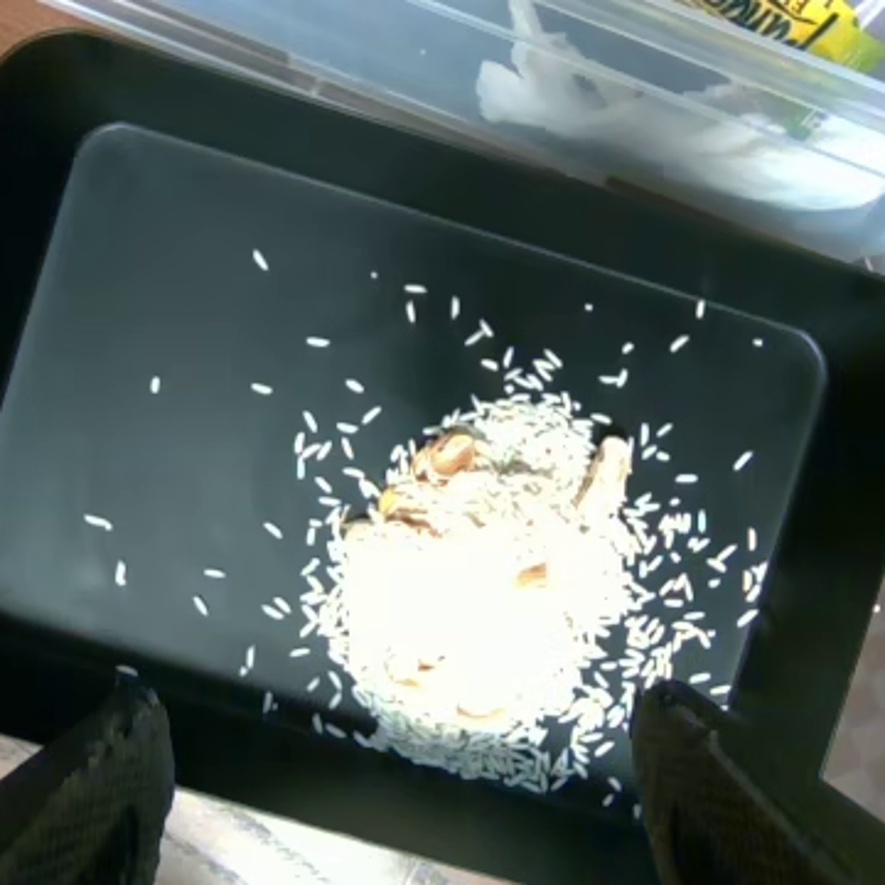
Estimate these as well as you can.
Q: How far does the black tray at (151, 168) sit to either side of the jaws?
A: left 0.075 m
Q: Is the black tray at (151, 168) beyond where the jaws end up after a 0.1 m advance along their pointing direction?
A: yes
